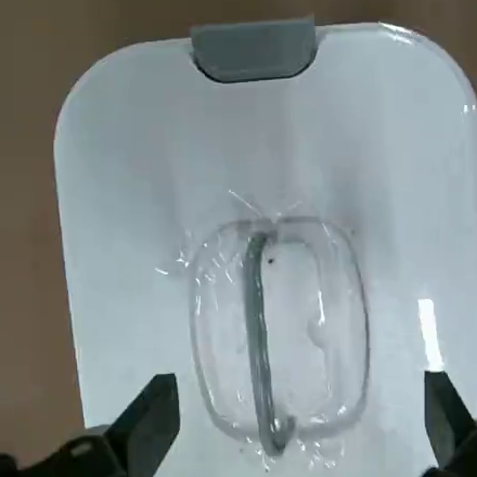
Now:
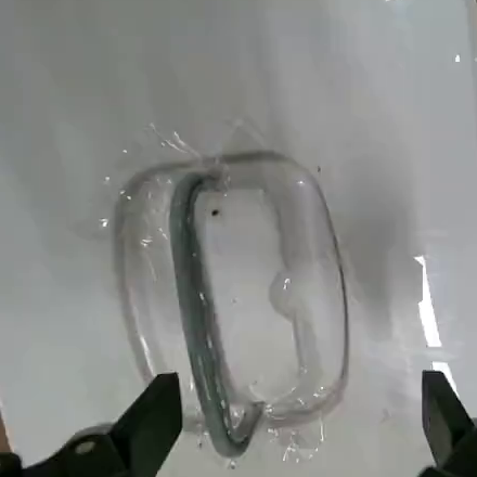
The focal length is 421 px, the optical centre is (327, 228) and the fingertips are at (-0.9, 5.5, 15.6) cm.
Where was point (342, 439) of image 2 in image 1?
[358, 453]
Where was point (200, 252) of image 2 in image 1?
[262, 292]
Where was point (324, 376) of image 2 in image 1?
[347, 398]
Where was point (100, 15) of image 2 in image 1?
[197, 111]
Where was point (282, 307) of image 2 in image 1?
[317, 339]
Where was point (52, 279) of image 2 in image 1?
[137, 306]
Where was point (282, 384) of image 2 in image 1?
[312, 403]
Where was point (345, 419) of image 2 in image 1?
[362, 435]
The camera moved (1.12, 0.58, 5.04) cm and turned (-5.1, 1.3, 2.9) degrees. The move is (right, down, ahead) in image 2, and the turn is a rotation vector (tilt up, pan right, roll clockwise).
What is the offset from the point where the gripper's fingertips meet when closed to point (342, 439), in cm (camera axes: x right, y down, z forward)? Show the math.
In image 1: (358, 453)
Lens distortion: small
Corrected for the turn = (358, 453) rotated by (5.1, -1.3, -2.9) degrees = (357, 405)
Parallax in y = 405 - 439 = -34 px
Pixels from centre = 405 - 228 = 177 px
Depth = (focal length * move down - pixels from centre * move ahead) / parallax = (421 * 0.58 - 177 * 5.04) / (-34) = (244.18 - 892.08) / (-34) = -647.9 / (-34) = 19.1 cm
Right of the camera = (x - centre x) * depth / focal length = (342 - 327) * 19.1 / 421 = 0.7 cm
Down from the camera = (y - centre y) * depth / focal length = (439 - 228) * 19.1 / 421 = 9.6 cm
From the fingertips = (right, down, depth) - fingertips = (0.7, 9.6, 19.1) - (-0.9, 5.5, 15.6) = (1.6, 4.1, 3.5) cm
Is that point where the fingertips would close? no
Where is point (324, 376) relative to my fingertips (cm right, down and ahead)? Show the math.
In image 1: (347, 398)
Lens distortion: small
Corrected for the turn = (347, 398) rotated by (5.1, -1.3, -2.9) degrees = (344, 355)
Parallax in y = 355 - 376 = -21 px
Pixels from centre = 355 - 228 = 127 px
Depth = (focal length * move down - pixels from centre * move ahead) / parallax = (421 * 0.58 - 127 * 5.04) / (-21) = (244.18 - 640.08) / (-21) = -395.9 / (-21) = 18.9 cm
Right of the camera = (x - centre x) * depth / focal length = (324 - 327) * 18.9 / 421 = -0.1 cm
Down from the camera = (y - centre y) * depth / focal length = (376 - 228) * 18.9 / 421 = 6.6 cm
From the fingertips = (right, down, depth) - fingertips = (-0.1, 6.6, 18.9) - (-0.9, 5.5, 15.6) = (0.8, 1.1, 3.3) cm
Is that point where the fingertips would close? no
